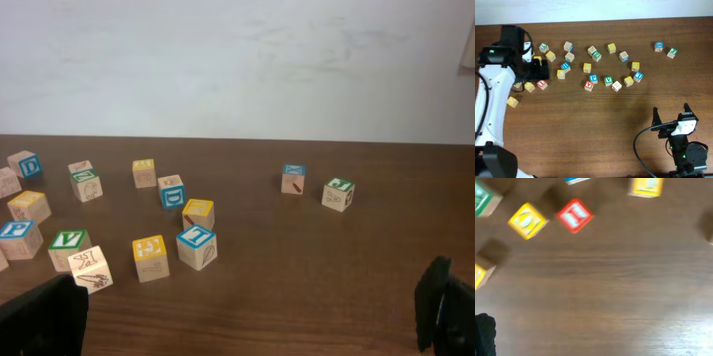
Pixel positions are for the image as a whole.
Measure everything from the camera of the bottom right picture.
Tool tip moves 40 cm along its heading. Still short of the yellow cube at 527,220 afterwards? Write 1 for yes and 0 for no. 0
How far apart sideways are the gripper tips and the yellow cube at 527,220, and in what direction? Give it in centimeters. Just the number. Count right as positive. -8.2
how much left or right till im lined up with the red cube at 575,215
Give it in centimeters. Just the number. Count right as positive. -2.8
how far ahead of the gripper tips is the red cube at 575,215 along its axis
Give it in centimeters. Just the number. 16.6
